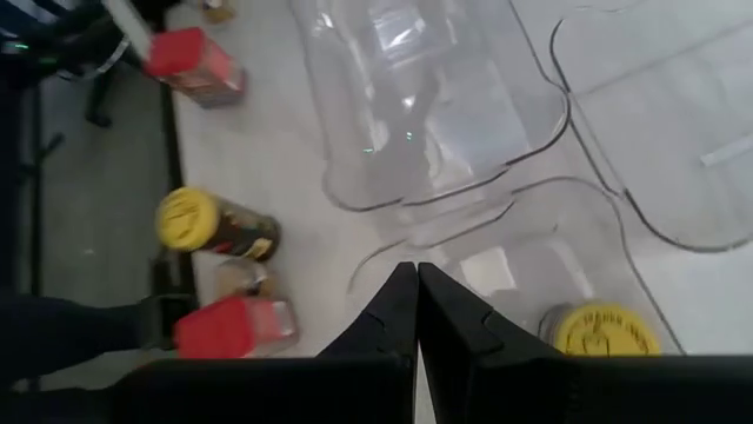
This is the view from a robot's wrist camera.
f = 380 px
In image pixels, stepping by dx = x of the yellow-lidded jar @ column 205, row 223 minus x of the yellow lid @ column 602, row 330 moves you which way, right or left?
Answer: left
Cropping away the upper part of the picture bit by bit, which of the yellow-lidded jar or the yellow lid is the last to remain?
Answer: the yellow lid
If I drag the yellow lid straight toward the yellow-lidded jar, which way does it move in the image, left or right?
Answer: left
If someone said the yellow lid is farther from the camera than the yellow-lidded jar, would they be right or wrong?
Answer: wrong
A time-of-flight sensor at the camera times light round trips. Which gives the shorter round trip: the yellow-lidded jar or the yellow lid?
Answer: the yellow lid
